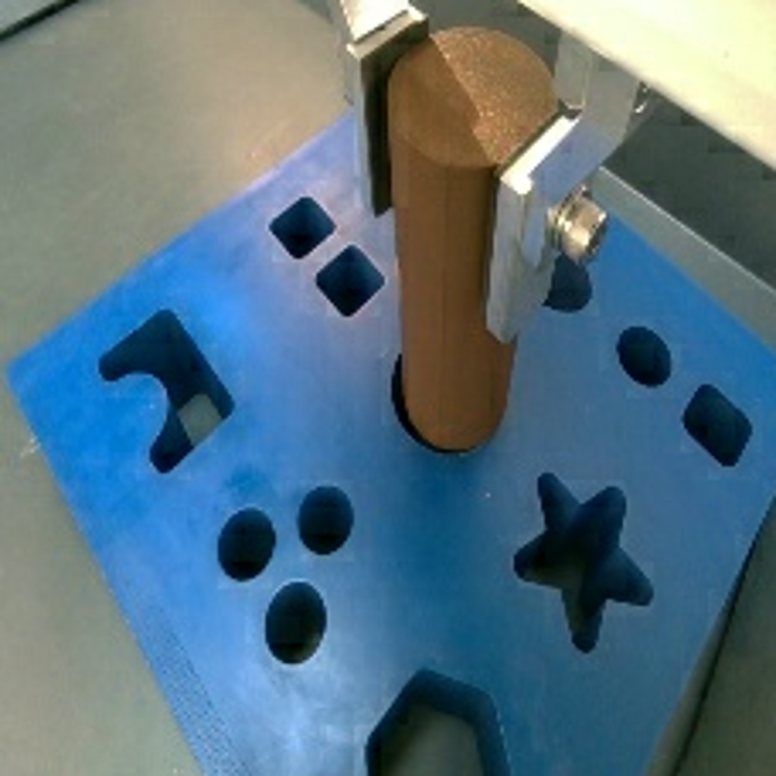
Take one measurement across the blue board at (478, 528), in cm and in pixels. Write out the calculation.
Physical size ≈ 25.2 cm
Edge pixels: (53, 334), (710, 634)
Apparent size = √((710 - 53)² + (634 - 334)²) = 722 px
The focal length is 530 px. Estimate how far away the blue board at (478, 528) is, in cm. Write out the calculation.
Depth = focal length × physical size / apparent size = 530 × 25.2 / 722 = 18.5 cm
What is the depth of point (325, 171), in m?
0.255
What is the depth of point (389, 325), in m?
0.217
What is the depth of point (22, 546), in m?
0.219
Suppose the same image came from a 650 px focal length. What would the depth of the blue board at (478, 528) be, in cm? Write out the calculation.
Depth = focal length × physical size / apparent size = 650 × 25.2 / 722 = 22.7 cm
